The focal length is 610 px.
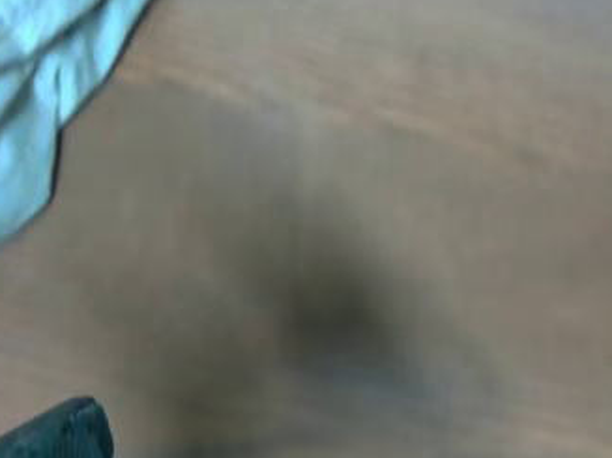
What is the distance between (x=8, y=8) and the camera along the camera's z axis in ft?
0.995

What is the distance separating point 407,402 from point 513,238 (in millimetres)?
116

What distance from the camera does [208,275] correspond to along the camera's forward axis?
0.306 metres

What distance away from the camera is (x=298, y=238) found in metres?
0.321

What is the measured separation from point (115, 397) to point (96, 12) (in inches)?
8.37

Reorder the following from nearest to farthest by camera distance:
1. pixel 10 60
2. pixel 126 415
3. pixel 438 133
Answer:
pixel 126 415 < pixel 10 60 < pixel 438 133

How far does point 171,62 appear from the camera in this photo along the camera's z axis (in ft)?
1.228

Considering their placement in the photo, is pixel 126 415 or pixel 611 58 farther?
pixel 611 58

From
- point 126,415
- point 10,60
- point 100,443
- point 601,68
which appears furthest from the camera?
point 601,68

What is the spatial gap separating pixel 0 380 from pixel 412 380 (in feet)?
0.579

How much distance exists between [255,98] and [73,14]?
0.336ft

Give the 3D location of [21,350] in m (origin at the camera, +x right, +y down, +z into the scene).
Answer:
(-0.119, 0.052, 0.280)

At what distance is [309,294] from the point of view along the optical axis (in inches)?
12.03

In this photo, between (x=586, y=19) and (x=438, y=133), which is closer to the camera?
(x=438, y=133)

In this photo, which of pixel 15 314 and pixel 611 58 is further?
pixel 611 58

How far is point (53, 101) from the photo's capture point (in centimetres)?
33.6

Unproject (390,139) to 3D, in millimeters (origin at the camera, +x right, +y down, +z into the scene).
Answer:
(51, -54, 362)

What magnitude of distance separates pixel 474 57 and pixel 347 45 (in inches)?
3.54

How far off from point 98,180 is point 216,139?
0.064 metres

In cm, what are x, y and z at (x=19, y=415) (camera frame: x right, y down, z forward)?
(-11.4, 7.6, 26.7)

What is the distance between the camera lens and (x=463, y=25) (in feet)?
1.392

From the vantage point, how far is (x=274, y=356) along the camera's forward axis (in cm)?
28.8

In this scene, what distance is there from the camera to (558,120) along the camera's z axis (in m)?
0.387
